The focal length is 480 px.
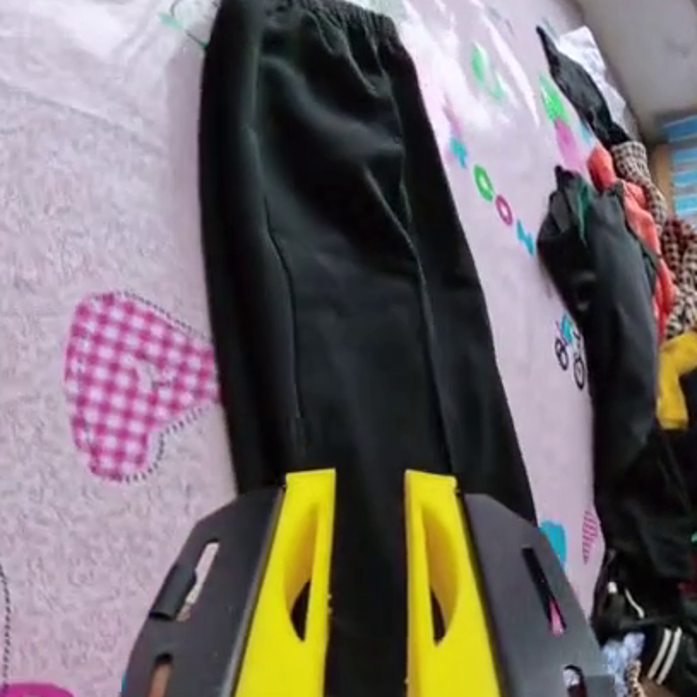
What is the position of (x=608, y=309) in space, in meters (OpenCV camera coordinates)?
(0.444, -0.088, 0.779)

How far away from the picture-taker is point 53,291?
224 mm

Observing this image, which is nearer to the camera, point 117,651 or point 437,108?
point 117,651

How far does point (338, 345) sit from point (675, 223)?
46.63 inches

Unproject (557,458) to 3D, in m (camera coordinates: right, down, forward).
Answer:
(0.308, 0.147, 0.657)

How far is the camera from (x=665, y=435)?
836 millimetres

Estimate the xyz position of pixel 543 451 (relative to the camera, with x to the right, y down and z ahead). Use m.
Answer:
(0.269, 0.130, 0.620)

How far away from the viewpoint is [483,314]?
0.473 metres

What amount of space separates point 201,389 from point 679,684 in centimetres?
103.6

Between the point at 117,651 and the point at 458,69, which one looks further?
the point at 458,69

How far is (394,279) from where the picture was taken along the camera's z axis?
382mm

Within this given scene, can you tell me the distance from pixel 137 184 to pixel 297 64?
157 millimetres

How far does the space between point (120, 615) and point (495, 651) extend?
0.717 ft

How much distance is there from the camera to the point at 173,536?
0.237 meters

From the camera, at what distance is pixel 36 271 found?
0.720 ft

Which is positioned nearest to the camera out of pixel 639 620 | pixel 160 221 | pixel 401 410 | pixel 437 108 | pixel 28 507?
pixel 28 507

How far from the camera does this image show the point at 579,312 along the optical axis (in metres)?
0.783

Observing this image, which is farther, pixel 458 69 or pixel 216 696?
pixel 458 69

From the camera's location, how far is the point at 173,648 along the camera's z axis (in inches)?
2.59

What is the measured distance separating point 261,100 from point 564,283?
1.909 feet

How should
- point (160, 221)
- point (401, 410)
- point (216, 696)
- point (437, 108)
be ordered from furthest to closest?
point (437, 108)
point (401, 410)
point (160, 221)
point (216, 696)

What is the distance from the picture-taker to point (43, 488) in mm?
199

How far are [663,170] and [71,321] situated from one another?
2.264 metres
